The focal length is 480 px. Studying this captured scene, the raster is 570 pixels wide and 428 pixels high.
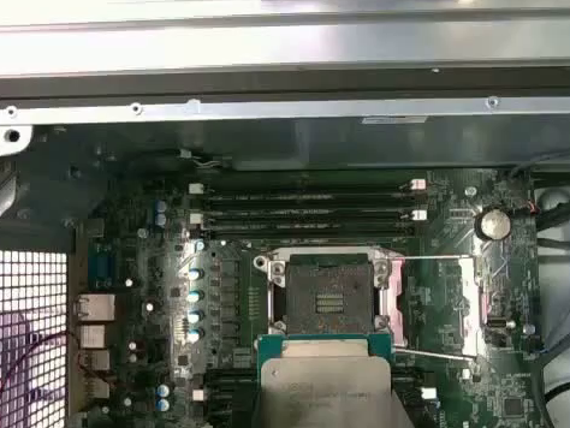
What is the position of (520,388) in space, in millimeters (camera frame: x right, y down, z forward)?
(158, 118, 312)

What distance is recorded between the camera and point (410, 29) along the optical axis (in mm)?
187

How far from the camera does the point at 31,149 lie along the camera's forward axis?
213 millimetres

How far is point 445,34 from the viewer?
0.19m

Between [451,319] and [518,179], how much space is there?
0.11 m

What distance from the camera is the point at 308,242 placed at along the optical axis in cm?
32.8

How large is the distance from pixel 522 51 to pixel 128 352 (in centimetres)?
29.0

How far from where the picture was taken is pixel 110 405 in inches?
12.59

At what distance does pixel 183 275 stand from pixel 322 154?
0.13m

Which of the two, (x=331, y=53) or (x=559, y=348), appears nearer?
(x=331, y=53)

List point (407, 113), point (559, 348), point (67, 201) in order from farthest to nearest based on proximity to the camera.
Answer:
1. point (559, 348)
2. point (67, 201)
3. point (407, 113)

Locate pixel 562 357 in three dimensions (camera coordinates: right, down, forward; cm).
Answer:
(19.5, 10.1, 32.5)

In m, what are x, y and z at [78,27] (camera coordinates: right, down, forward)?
(-0.083, -0.075, 0.194)

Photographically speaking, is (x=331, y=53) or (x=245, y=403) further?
(x=331, y=53)

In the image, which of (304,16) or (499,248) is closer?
(304,16)

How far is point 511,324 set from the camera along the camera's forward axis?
0.31m

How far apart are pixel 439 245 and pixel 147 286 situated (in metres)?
0.20

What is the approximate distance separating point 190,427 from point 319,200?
17.7cm

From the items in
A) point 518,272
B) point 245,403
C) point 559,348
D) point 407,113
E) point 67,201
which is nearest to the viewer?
point 245,403

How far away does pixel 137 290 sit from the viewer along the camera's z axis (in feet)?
1.08

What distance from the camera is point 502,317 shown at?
309mm

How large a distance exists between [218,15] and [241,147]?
0.10m

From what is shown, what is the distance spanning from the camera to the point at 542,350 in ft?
0.98
